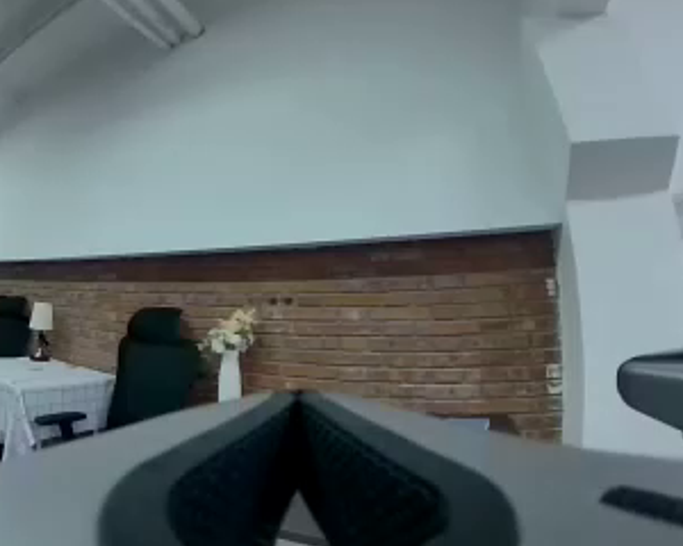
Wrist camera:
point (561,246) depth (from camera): 116.5 cm
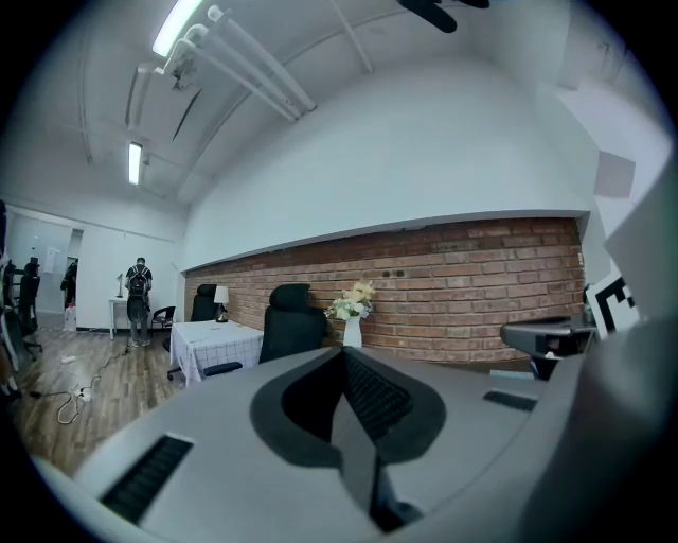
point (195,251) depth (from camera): 217.9 cm
